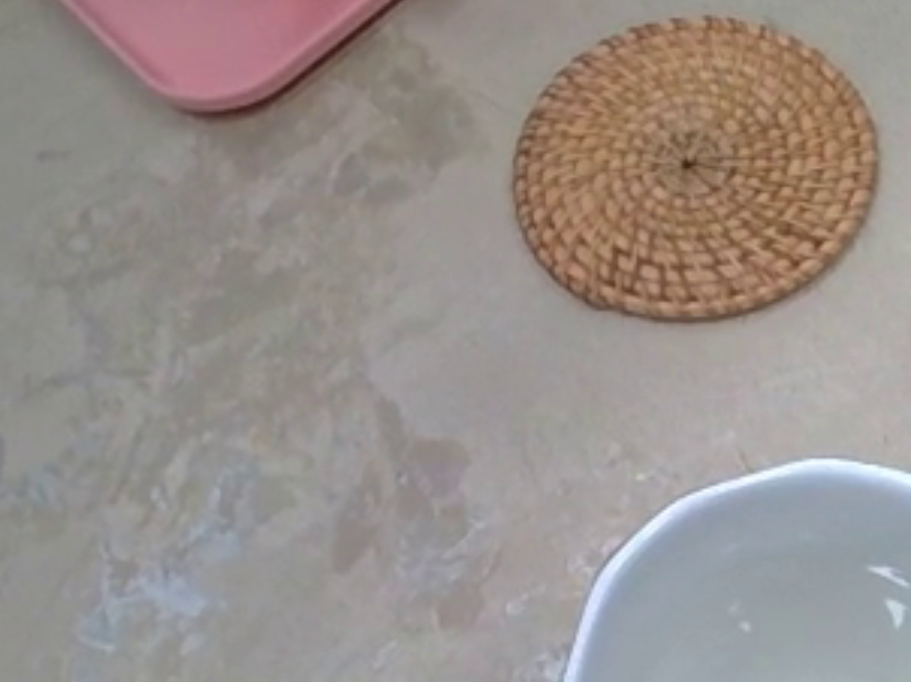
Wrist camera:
Q: Ignore everything else; how wide is the woven coaster @ (692, 173)? I need it in mm.
A: 107 millimetres
